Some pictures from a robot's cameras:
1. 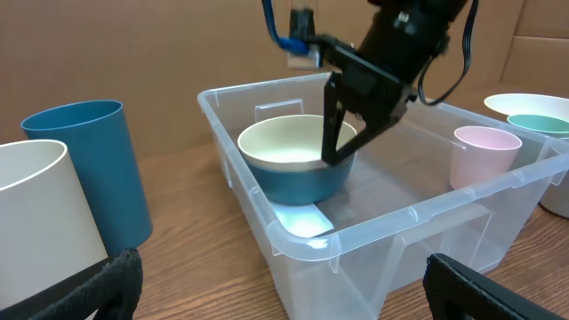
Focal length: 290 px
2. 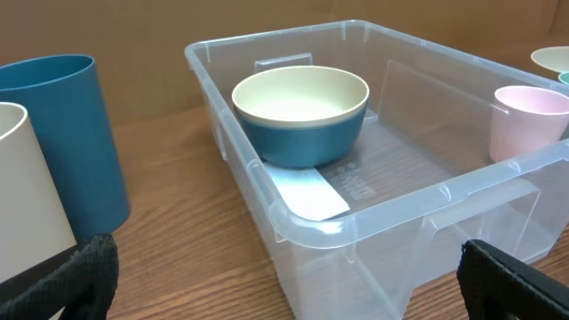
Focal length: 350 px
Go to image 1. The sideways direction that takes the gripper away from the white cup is right.
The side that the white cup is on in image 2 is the left.
